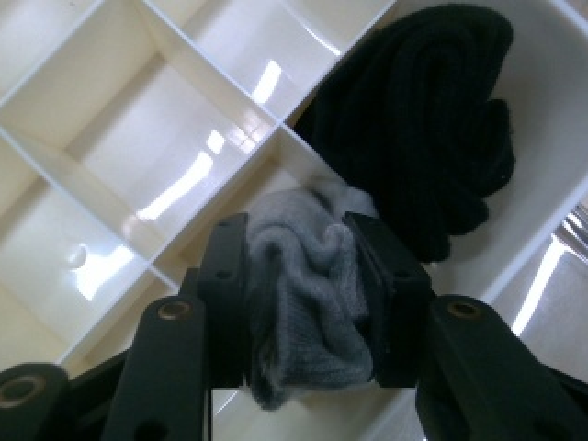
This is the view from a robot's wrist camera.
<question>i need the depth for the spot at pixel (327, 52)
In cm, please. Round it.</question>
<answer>The spot at pixel (327, 52) sits about 17 centimeters away.</answer>
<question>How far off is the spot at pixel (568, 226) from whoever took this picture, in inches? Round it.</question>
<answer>Estimated at 7 inches.</answer>
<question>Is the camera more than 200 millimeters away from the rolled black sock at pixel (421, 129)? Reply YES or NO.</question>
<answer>NO</answer>
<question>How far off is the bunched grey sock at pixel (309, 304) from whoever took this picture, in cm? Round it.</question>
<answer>Maybe 9 centimeters.</answer>
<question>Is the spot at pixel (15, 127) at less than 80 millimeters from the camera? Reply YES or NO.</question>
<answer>NO</answer>
